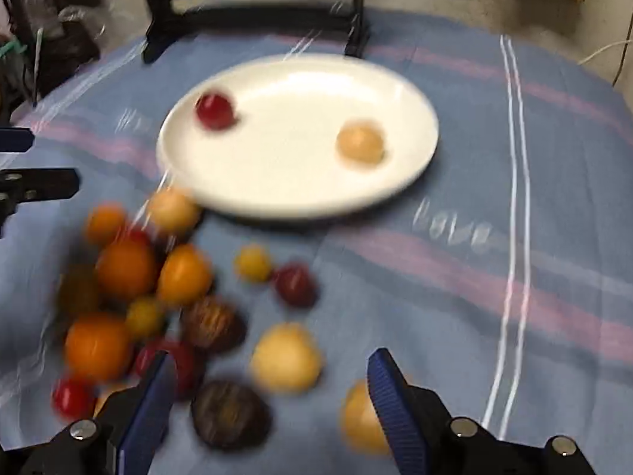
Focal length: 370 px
Is the breadth of the yellow fruit located at (x=254, y=264) smaller than 0.01 metres? Answer: No
what is distance between the tan round fruit located at (x=287, y=358) and the yellow fruit located at (x=254, y=264)
Report lengths in m. Roughly is fine. Just the number. Answer: 0.08
Estimate, in the real 3D scene, the distance from the red fruit located at (x=214, y=108) to the white plate located at (x=277, y=164). Report lengths in m. Roughly is fine. Just the number. Answer: 0.09
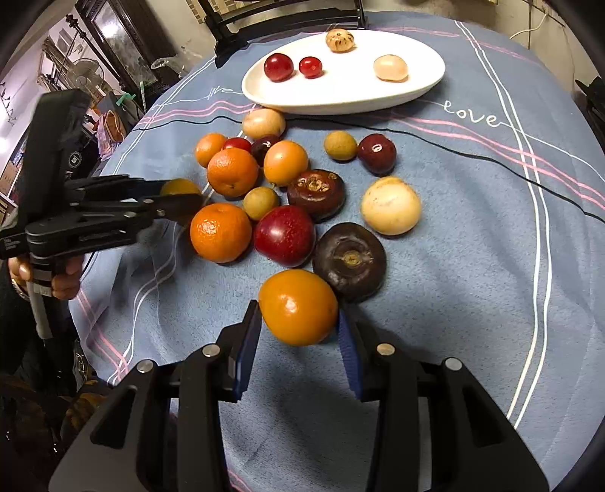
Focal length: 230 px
what is distance between the large orange fruit located at (x=221, y=228) and the white plate located at (x=347, y=87)
Report lengths in m. Roughly is fine. Just the number. Answer: 0.21
Estimate, in the real 3D scene, the distance from the smaller yellow fruit located at (x=261, y=200) to the shiny orange fruit located at (x=299, y=304). Report lengths in m. Roughly is fine. Just the number. Answer: 0.10
